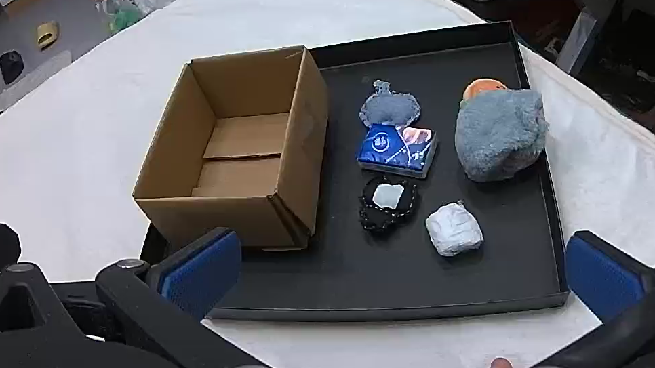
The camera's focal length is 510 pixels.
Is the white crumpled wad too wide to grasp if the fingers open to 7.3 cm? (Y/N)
N.

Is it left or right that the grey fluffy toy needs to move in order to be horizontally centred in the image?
Left.

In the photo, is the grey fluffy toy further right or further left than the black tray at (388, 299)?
Right.

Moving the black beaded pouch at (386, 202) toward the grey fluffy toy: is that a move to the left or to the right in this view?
Right.

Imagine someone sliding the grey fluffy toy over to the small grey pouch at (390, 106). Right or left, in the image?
Left.

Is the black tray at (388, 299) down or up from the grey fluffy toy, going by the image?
Down.

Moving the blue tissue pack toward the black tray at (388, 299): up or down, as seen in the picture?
Down.

